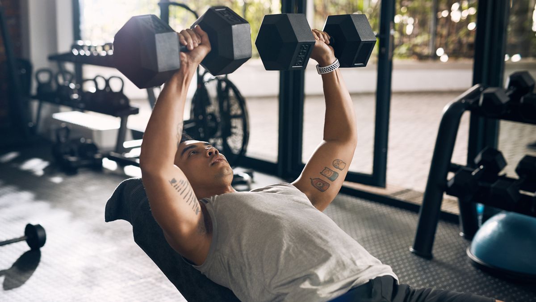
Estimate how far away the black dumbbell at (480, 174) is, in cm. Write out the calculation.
Edges: (447, 194), (502, 153)
True size: about 27.4 cm
Size in the image = sqrt((502 - 447)^2 + (194 - 153)^2) = 69 px
Focal length: about 540 px
Depth = focal length * true size / size in the image = 540 * 27.4 / 69 = 214.4 cm
